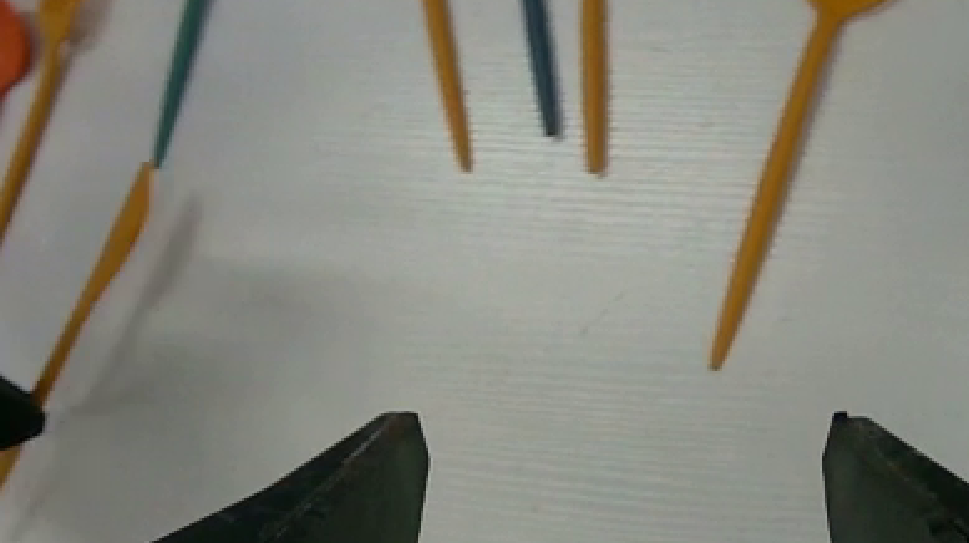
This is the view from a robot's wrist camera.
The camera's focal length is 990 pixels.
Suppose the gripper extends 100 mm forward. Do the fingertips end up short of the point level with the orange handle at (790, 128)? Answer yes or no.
yes
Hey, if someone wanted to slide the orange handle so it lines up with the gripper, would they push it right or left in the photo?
left
